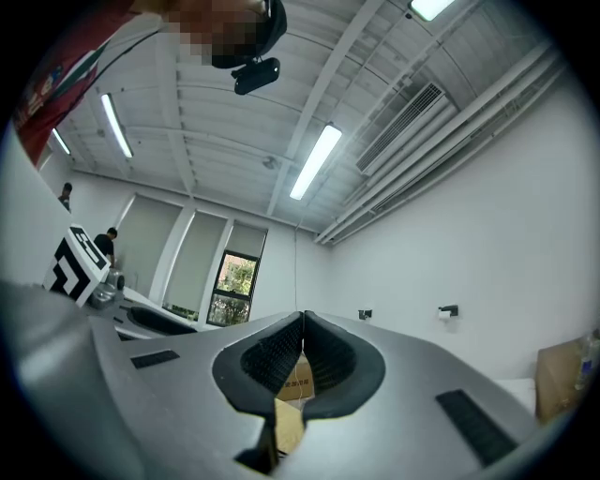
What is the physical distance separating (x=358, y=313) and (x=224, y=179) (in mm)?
3638

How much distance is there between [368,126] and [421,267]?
1.929 metres

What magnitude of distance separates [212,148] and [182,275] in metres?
2.608

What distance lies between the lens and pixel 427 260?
4.635 feet

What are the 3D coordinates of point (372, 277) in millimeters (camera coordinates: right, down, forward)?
(1194, 623, 2191)

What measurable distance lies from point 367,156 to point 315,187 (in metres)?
1.157

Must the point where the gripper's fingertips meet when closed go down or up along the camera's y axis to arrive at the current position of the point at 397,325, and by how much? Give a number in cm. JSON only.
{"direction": "down", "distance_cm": 104.8}

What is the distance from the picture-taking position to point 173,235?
2.583 m

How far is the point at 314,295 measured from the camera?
322.8 cm

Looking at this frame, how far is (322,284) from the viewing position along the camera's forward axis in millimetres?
3390

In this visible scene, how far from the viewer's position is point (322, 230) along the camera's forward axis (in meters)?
3.633

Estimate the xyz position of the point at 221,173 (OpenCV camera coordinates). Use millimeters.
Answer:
(-1589, -1337, 2468)

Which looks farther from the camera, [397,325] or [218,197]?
[218,197]

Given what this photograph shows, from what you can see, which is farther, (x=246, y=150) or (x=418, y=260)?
(x=246, y=150)

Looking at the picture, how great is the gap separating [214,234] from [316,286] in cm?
272.9

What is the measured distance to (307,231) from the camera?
3826 mm

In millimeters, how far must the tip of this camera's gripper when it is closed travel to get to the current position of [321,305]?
3453

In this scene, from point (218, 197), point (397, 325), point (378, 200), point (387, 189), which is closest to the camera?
point (397, 325)

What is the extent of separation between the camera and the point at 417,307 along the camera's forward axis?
1.329 m

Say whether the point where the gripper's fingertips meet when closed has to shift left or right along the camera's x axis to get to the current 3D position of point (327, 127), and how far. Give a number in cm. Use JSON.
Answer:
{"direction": "right", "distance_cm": 29.0}

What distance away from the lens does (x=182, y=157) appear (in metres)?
1.956

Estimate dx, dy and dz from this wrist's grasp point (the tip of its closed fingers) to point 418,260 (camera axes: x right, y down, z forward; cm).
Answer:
(152.7, 19.9, 142.0)

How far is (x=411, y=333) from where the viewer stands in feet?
4.134

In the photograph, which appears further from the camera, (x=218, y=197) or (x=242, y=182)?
(x=218, y=197)

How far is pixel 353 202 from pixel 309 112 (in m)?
1.707

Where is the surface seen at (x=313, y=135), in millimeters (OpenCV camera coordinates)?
(170, -1461, 1700)

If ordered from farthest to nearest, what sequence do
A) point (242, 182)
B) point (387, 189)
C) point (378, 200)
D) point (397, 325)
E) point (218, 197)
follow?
point (218, 197), point (242, 182), point (378, 200), point (387, 189), point (397, 325)
